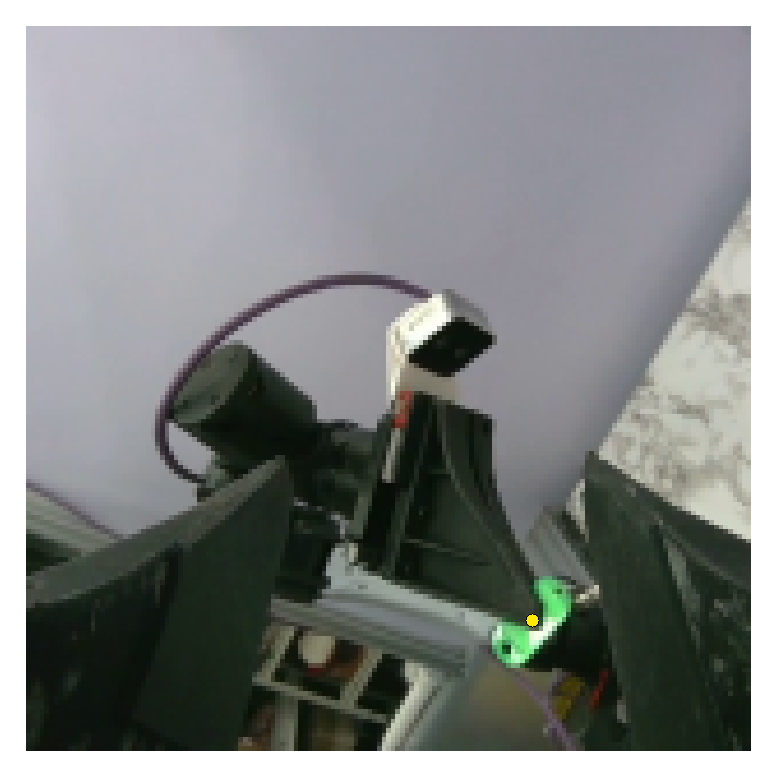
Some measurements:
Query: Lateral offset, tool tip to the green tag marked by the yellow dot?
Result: right by 40 millimetres
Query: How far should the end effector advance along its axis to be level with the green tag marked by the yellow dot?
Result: 14 millimetres
